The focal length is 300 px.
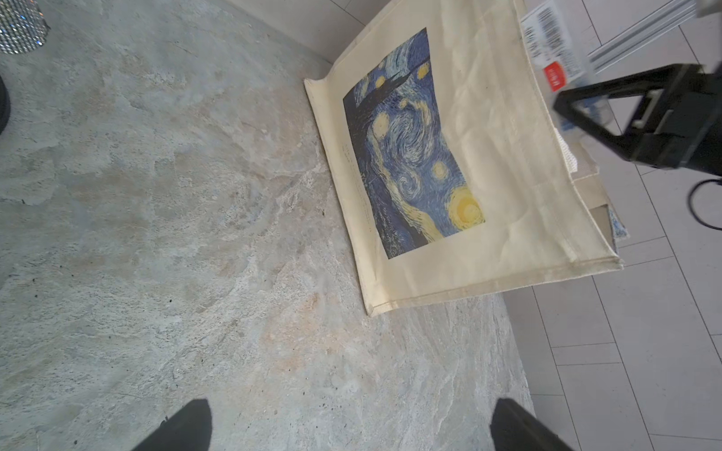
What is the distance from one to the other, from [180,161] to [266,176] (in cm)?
9.4

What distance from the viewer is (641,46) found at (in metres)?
0.63

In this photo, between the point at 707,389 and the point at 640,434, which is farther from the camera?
the point at 640,434

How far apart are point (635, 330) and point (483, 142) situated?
0.60 meters

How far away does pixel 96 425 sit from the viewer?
0.670 feet

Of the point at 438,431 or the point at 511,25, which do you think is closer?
the point at 511,25

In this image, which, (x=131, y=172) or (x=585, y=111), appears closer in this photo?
(x=131, y=172)

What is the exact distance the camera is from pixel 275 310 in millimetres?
323

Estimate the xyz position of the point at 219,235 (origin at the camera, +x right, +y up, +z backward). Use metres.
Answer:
(-0.149, -0.010, -0.309)

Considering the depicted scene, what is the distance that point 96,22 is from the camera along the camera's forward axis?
29.8 centimetres

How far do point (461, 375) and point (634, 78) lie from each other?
0.43 m

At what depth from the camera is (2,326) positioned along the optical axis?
0.19 metres

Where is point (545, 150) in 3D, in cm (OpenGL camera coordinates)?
(14.4, 5.4, -24.0)

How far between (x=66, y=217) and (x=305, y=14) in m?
0.42

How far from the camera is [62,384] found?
0.657 ft

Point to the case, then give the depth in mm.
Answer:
(546, 44), 316 mm

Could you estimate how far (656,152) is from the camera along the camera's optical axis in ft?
0.91

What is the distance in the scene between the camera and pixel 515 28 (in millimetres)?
258
